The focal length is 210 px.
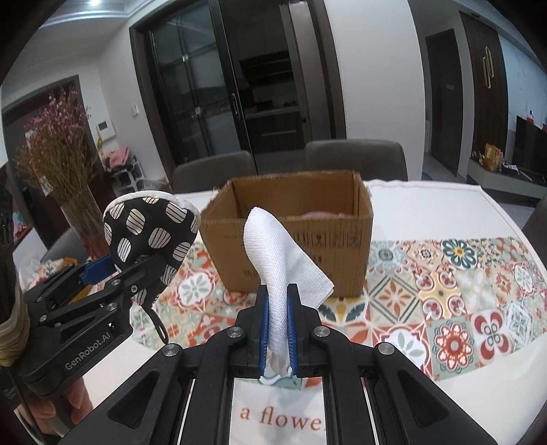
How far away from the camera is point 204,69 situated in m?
1.169

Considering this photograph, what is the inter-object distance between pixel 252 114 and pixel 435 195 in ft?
10.489

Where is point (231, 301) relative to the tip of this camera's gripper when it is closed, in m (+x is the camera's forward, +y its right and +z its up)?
(0.221, -0.080, -0.077)

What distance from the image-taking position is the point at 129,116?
1.361 m

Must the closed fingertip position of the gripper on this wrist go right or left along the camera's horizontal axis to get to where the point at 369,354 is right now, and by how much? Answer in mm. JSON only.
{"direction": "right", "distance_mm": 34}

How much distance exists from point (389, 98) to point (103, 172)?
2446mm

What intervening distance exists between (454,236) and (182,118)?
75.99 inches

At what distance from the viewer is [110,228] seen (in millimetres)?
126

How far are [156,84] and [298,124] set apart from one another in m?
2.253

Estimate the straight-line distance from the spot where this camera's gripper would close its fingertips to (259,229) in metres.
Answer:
0.042

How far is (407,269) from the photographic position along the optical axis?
327mm

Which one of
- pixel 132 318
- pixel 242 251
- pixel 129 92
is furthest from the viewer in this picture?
pixel 129 92

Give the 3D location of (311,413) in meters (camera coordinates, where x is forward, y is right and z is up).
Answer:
(0.186, 0.042, -0.216)

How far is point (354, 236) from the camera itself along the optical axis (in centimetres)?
23.4

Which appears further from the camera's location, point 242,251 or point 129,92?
point 129,92

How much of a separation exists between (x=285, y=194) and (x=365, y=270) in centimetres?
19.7

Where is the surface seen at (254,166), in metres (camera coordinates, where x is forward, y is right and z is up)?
(0.745, -0.081, 0.253)

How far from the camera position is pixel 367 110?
3.614ft

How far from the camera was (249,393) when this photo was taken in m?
0.219

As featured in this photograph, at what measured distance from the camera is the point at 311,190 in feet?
1.197

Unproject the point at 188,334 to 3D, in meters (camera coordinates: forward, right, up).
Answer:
(0.304, -0.147, -0.166)

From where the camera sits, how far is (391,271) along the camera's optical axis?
0.334m

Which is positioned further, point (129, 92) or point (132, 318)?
point (129, 92)

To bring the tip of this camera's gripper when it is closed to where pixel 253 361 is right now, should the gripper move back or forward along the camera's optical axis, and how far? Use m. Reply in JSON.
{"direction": "back", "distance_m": 0.064}

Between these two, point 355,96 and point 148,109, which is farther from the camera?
point 148,109

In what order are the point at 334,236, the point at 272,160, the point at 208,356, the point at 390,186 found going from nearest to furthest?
the point at 208,356 < the point at 334,236 < the point at 390,186 < the point at 272,160

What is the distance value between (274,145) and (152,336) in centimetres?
340.6
